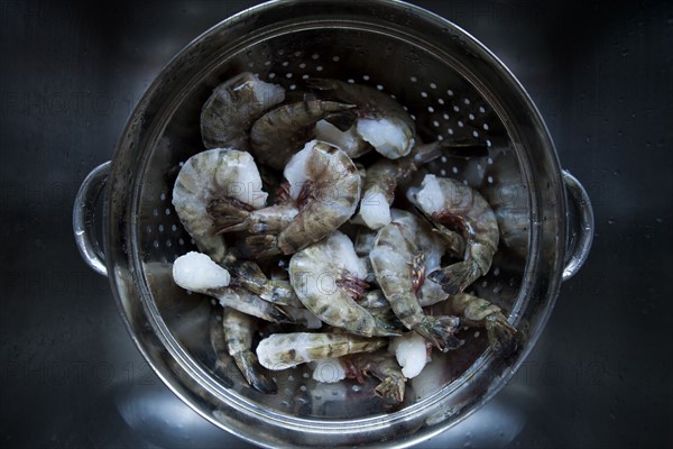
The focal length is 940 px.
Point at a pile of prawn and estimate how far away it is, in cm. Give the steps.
Position in the image: (331, 235)
Edges: (203, 124), (506, 356)
Size in the image = √((506 − 203)² + (356 − 124)²) = 382 px
Real size ≈ 20.9 cm
Depth = focal length × real size ÷ size in the image = 940 × 20.9 ÷ 382 = 51.4 cm
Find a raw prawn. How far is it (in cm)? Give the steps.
Position in the image: (408, 276)
Edges: (393, 219), (440, 349)
Size in the image = √((440 − 393)² + (349 − 219)²) = 138 px
Real size ≈ 7.5 cm
Depth = focal length × real size ÷ size in the image = 940 × 7.5 ÷ 138 = 51.1 cm
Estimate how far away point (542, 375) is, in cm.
59.4
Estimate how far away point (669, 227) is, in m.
0.57
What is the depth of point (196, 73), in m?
0.50
